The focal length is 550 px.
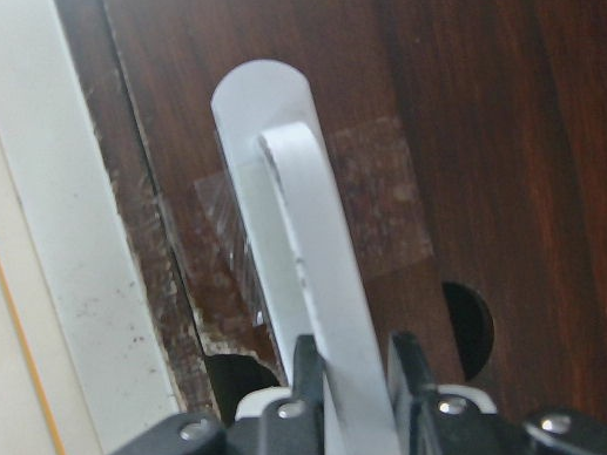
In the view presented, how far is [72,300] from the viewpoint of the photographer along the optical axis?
0.587 feet

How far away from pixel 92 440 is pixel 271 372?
63 mm

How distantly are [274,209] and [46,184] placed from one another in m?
0.074

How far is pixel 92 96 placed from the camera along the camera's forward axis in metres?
0.170

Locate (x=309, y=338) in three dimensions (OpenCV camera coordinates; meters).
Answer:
(0.002, 0.029, 0.146)

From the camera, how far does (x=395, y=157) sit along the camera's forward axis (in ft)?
0.595

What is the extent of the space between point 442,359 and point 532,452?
0.089 meters

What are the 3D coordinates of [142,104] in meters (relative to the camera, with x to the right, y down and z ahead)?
(-0.049, -0.037, 0.168)

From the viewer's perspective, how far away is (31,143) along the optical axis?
17.3 cm

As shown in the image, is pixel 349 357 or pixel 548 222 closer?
pixel 349 357

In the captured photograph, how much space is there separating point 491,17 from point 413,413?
0.141 m

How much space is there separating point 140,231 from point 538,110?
0.475 feet

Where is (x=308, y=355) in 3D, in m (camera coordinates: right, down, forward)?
(0.001, 0.032, 0.137)

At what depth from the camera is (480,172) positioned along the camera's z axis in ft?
0.641

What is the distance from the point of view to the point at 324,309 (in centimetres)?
14.0

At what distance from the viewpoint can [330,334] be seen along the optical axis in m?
0.140

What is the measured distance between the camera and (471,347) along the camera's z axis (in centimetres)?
20.1

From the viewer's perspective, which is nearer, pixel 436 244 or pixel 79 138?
pixel 79 138

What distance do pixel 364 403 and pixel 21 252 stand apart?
11.6 cm

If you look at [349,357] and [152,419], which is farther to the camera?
[152,419]

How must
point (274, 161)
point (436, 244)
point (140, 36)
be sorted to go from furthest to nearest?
1. point (436, 244)
2. point (140, 36)
3. point (274, 161)

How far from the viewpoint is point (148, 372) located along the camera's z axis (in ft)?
0.606

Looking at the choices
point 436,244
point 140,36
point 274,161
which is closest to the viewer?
point 274,161
